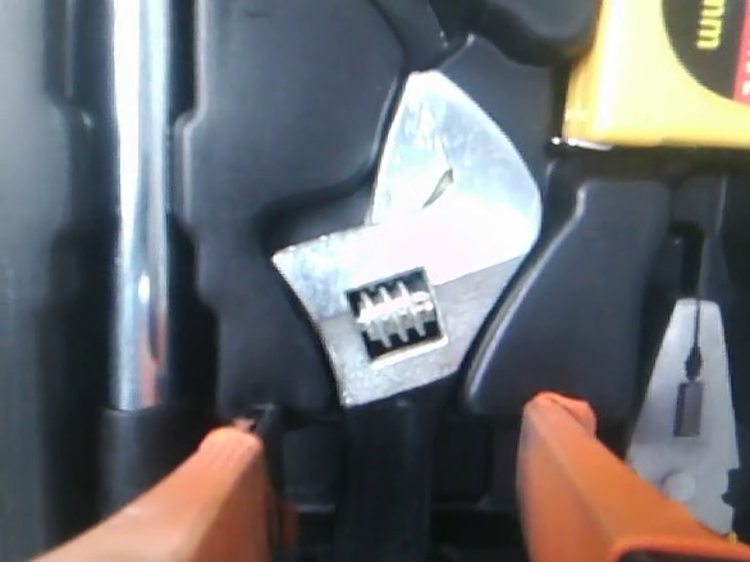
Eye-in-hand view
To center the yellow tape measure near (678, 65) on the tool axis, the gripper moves 4.7 cm to the right and 6.8 cm up.
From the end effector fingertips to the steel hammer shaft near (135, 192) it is 6.7 cm.
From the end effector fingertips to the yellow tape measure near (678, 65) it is 8.4 cm.
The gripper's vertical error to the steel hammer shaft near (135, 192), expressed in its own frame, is 4.8 cm up.
